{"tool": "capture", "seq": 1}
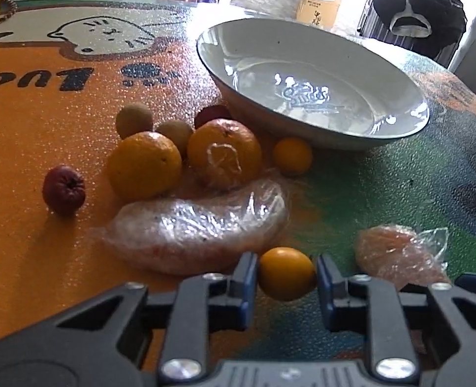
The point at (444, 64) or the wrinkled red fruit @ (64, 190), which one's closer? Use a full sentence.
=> The nearer to the camera, of the wrinkled red fruit @ (64, 190) and the point at (444, 64), is the wrinkled red fruit @ (64, 190).
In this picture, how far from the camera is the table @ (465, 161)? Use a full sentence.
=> The camera sees the table @ (465, 161) at a depth of 301 mm.
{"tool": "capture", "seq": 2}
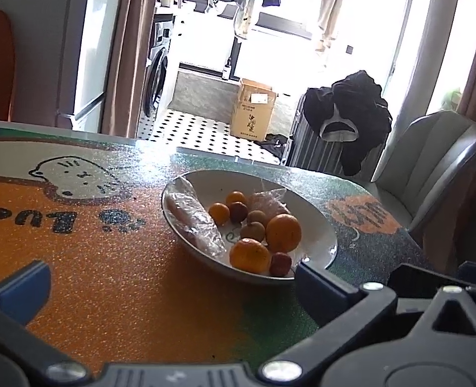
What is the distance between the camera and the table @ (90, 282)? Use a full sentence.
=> Looking through the camera, the table @ (90, 282) is about 302 mm away.
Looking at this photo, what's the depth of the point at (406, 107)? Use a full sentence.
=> Looking through the camera, the point at (406, 107) is about 1653 mm away.
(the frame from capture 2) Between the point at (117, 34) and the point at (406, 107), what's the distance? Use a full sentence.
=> Measured point to point, the point at (117, 34) and the point at (406, 107) are 1355 mm apart.
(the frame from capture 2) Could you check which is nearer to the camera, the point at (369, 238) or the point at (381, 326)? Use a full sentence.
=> Between the point at (369, 238) and the point at (381, 326), the one more in the foreground is the point at (381, 326).
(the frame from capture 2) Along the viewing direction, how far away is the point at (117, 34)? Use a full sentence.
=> From the look of it, the point at (117, 34) is 1184 mm from the camera.
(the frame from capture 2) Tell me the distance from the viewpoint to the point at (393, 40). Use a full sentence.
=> The point at (393, 40) lies at roughly 1850 mm from the camera.
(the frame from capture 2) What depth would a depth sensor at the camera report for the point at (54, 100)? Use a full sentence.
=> The point at (54, 100) is at a depth of 962 mm.
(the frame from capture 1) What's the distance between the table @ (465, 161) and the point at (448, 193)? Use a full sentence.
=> A string stretched from the table @ (465, 161) to the point at (448, 193) would measure 71 mm.
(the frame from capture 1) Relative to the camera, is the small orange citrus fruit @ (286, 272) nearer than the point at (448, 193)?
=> Yes
